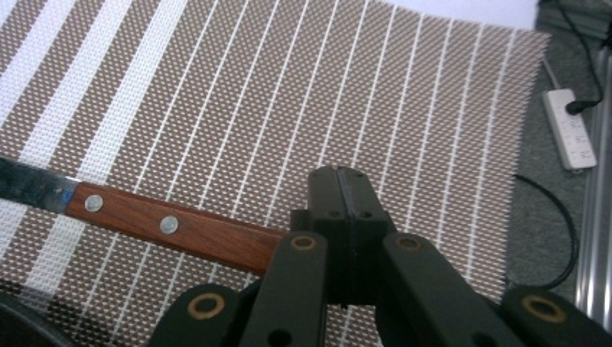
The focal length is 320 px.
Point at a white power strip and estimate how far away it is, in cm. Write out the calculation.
Location: (573, 130)
Edge pixels: (555, 90), (581, 168)
Span in the image = sqrt((581 - 555)^2 + (168 - 90)^2) = 82 px
True span: about 21.9 cm
Depth = focal length * true span / span in the image = 320 * 21.9 / 82 = 85.5 cm
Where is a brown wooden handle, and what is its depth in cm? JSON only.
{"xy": [165, 223], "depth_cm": 10.6}
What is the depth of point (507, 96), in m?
0.137
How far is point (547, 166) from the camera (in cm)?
81.1
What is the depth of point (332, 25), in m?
0.139
